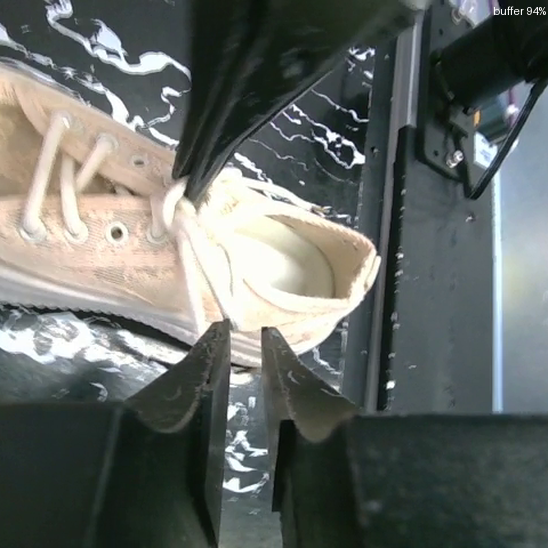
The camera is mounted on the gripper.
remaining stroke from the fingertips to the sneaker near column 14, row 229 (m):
0.04
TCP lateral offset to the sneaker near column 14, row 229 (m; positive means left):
0.09
